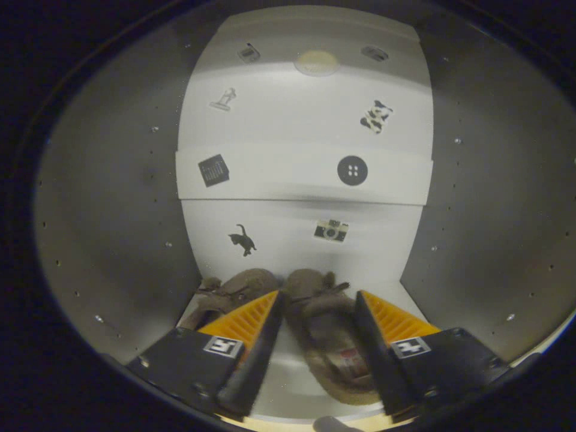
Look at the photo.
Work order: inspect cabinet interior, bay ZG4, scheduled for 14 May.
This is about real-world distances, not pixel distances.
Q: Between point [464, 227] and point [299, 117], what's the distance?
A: 0.234 meters
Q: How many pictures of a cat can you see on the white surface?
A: One
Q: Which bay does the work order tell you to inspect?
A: ZG4
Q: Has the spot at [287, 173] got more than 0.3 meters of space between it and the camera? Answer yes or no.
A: No
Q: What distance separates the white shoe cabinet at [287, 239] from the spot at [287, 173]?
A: 0.099 meters
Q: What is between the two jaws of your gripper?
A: A brown shoe
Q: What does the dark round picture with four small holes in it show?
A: A button
